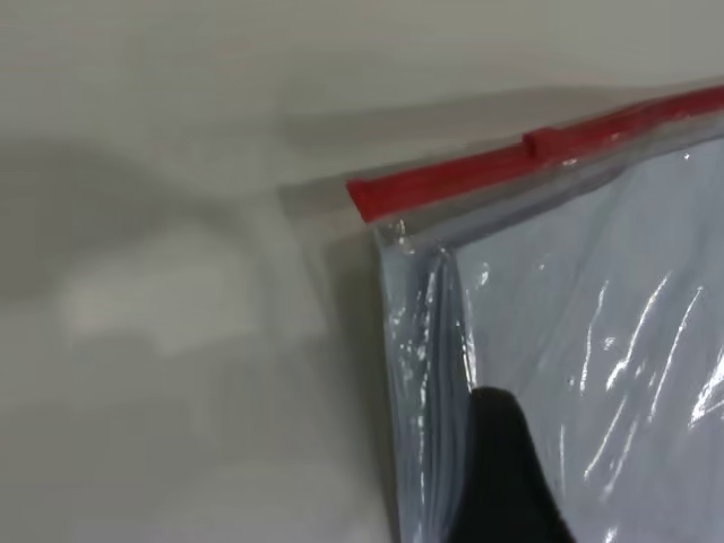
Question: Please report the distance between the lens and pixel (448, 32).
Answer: 21.7 centimeters.

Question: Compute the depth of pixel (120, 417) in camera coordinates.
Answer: 16.6 centimeters.

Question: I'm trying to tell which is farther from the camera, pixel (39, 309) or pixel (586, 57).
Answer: Pixel (586, 57).

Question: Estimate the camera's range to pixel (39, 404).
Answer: 15.7 centimeters.

